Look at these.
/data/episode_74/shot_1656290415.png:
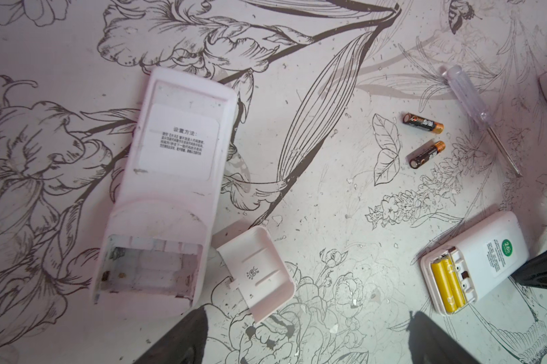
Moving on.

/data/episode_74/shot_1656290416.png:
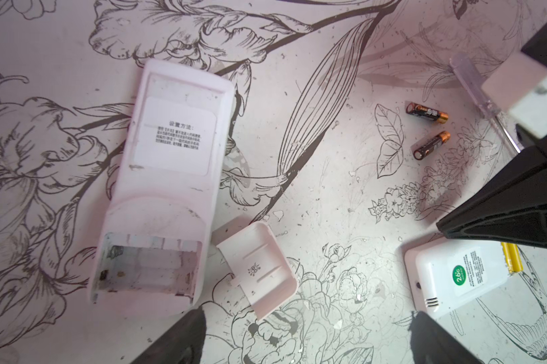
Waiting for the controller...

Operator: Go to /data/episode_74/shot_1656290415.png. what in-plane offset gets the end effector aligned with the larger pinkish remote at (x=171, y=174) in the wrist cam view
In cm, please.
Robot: left: 8.3, up: 3.6
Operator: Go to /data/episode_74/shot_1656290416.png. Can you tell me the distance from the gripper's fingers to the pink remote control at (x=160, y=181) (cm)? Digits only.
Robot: 11.3
